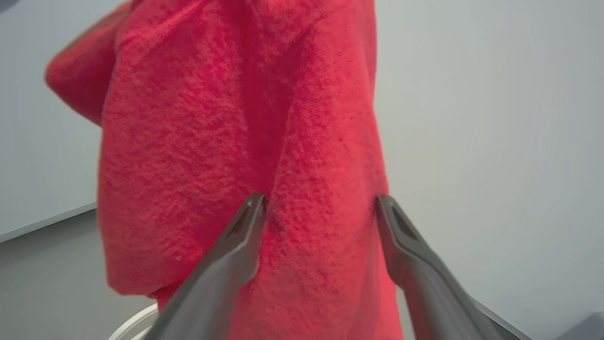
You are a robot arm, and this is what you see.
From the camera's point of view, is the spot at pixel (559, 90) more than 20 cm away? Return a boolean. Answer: true
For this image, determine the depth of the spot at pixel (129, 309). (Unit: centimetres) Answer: Relative to the camera, the spot at pixel (129, 309) sits at a depth of 52.4 cm.
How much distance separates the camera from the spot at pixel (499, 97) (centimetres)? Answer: The spot at pixel (499, 97) lies at roughly 46.4 cm from the camera.
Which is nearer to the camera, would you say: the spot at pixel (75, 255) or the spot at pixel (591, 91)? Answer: Of the spot at pixel (75, 255) and the spot at pixel (591, 91), the lower depth value goes to the spot at pixel (591, 91).
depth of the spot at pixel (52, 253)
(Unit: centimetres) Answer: The range from the camera to the spot at pixel (52, 253) is 58.3 cm.
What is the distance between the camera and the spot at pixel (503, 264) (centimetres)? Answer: The spot at pixel (503, 264) is at a depth of 54.0 cm.
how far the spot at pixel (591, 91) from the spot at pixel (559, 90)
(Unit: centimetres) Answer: Straight-line distance, the spot at pixel (591, 91) to the spot at pixel (559, 90): 3.9 cm.
